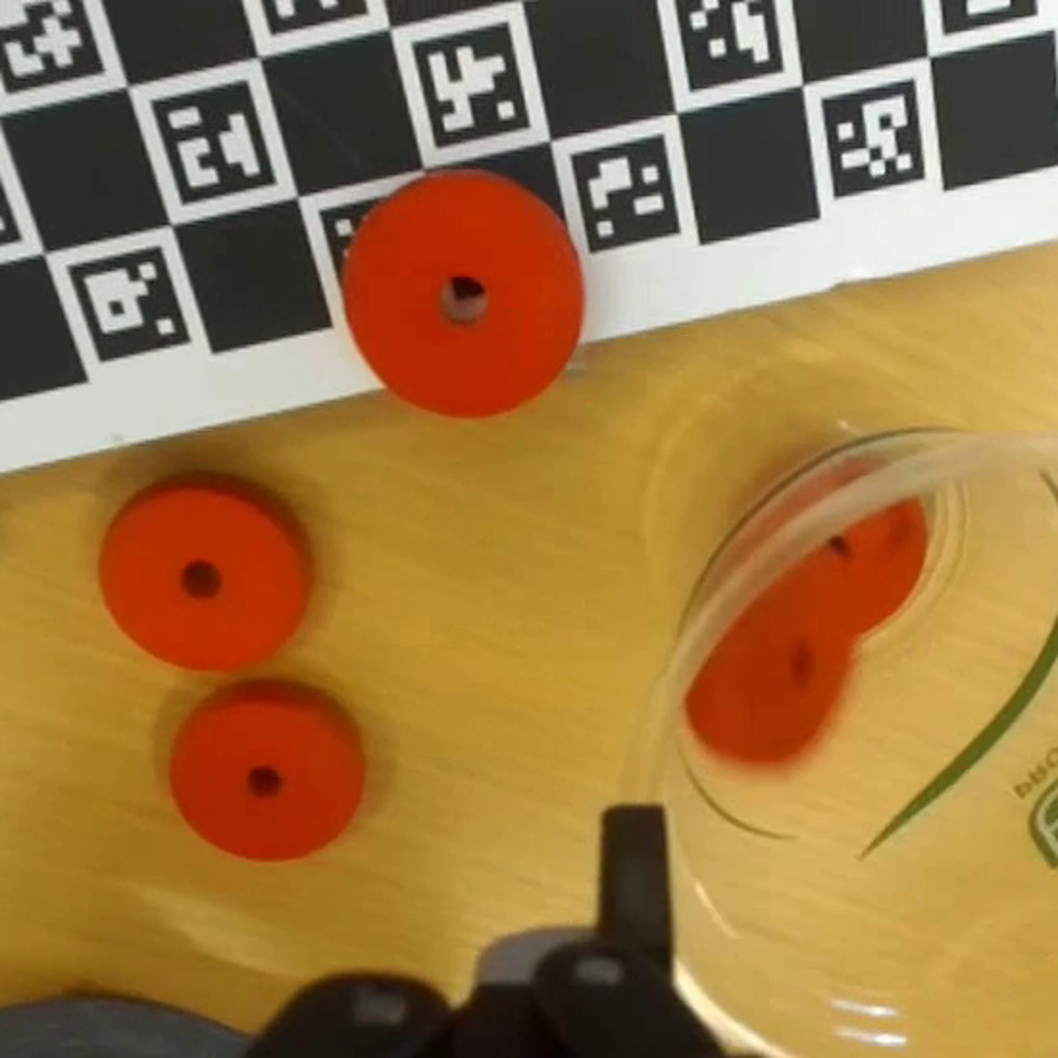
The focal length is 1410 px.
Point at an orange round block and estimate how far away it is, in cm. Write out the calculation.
Location: (201, 545)
Endpoints: (100, 575), (308, 575)
Span in the image = 308 − 100 = 208 px
Actual span ≈ 3.6 cm
Distance = focal length × actual span ÷ span in the image = 1410 × 3.6 ÷ 208 = 24.4 cm
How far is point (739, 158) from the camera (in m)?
0.22
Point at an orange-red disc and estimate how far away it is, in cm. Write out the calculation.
Location: (456, 266)
Endpoints: (410, 186), (518, 402)
Span in the image = √((518 − 410)² + (402 − 186)²) = 241 px
Actual span ≈ 3.6 cm
Distance = focal length × actual span ÷ span in the image = 1410 × 3.6 ÷ 241 = 21.1 cm
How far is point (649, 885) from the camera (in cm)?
14.3
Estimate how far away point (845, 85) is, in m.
0.22
